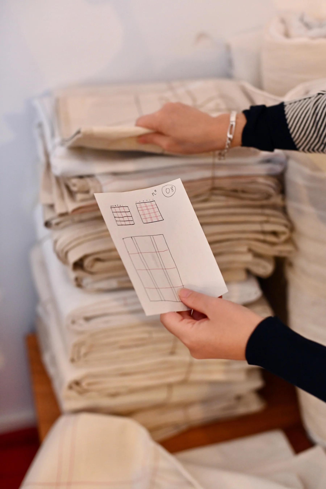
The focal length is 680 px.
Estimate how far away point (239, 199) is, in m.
1.09
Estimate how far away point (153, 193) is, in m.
0.82
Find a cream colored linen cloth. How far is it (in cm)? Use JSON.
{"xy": [125, 158], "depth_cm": 107.2}
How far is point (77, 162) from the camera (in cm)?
105.7
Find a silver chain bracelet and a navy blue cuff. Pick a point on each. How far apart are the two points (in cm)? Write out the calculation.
Silver chain bracelet: pixel (229, 135), depth ≈ 102.5 cm
Navy blue cuff: pixel (267, 128), depth ≈ 100.9 cm
Offset in the image plane ≈ 5.5 cm
Depth offset = 102.5 - 100.9 = 1.6 cm
Total distance = sqrt(offset in the image plane^2 + depth offset^2) = sqrt(5.5^2 + 1.6^2) = 5.7 cm
